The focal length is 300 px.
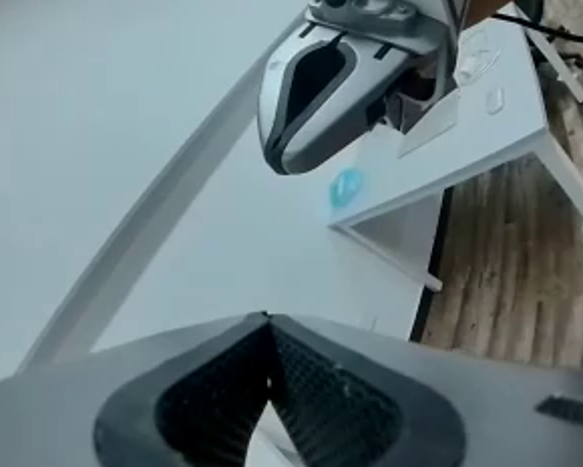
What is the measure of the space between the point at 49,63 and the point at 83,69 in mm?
154

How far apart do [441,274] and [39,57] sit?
2.130m

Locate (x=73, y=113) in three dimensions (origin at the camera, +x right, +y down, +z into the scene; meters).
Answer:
(-0.797, -0.402, 0.883)

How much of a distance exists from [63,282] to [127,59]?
0.893 metres

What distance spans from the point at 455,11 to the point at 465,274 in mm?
1510

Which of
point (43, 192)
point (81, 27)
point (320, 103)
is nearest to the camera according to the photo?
point (320, 103)

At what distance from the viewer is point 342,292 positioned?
1340 millimetres

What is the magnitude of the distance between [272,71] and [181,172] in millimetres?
1084

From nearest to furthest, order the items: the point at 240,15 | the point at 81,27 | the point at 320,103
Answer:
the point at 320,103 → the point at 81,27 → the point at 240,15

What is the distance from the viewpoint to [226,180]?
1243mm

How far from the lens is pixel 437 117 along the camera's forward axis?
971 millimetres

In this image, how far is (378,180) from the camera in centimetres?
115.4

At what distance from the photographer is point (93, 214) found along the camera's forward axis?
2.857ft

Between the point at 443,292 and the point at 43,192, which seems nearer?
the point at 43,192

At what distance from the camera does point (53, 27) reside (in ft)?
2.872

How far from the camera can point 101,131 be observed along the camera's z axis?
3.015ft

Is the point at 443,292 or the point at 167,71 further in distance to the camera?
the point at 443,292

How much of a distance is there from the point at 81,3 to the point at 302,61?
5.032 ft

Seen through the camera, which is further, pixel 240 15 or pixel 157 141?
pixel 240 15

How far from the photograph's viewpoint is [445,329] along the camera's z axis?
1365mm

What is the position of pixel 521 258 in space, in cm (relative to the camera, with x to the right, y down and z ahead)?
(98.9, 15.0, 118.2)

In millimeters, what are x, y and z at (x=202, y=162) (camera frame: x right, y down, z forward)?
(-377, -293, 1215)

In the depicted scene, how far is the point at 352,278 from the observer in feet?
4.500
